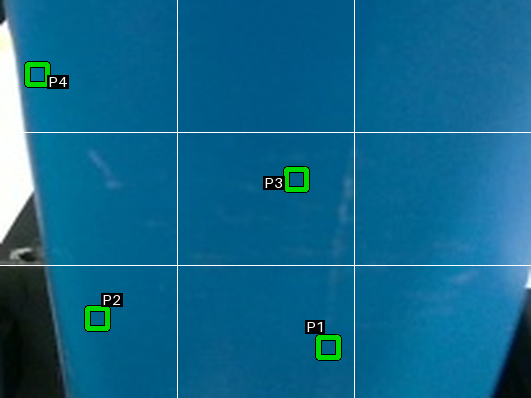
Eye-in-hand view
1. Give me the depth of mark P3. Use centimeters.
4.7 cm
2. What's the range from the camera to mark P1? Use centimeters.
5.6 cm
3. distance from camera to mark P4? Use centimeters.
4.6 cm
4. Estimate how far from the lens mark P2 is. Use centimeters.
5.7 cm
